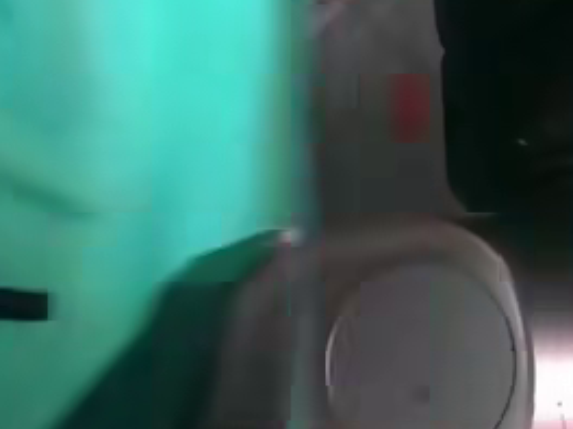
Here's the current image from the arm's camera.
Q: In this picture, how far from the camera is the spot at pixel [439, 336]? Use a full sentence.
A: The depth of the spot at pixel [439, 336] is 9.4 inches.
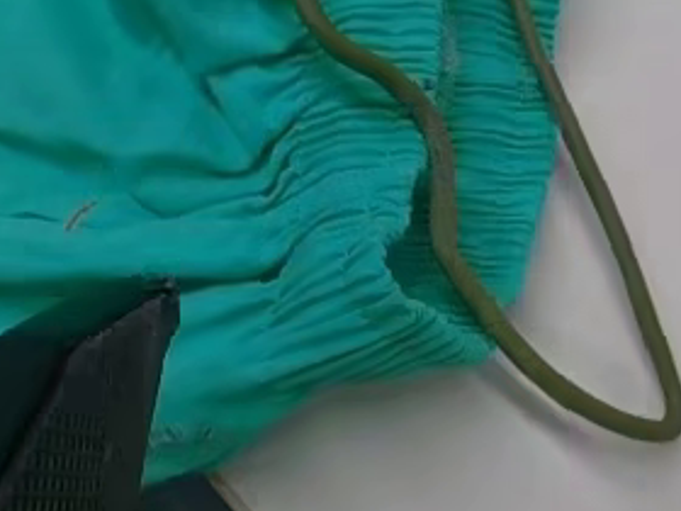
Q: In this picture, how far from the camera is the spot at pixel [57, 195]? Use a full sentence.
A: The depth of the spot at pixel [57, 195] is 7.2 inches.
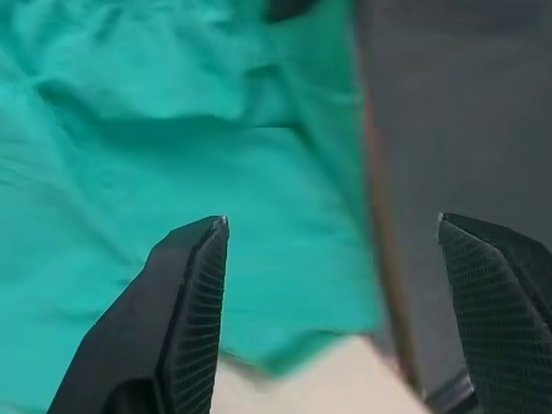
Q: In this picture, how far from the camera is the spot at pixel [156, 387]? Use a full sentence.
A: The depth of the spot at pixel [156, 387] is 2.4 inches.
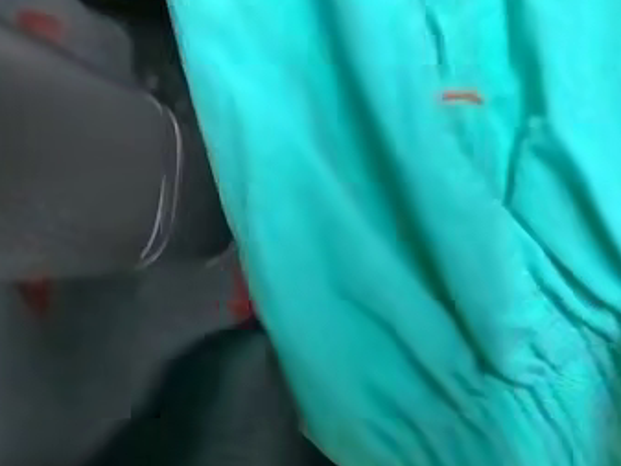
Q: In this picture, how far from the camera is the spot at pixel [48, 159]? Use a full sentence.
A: The depth of the spot at pixel [48, 159] is 10.5 inches.
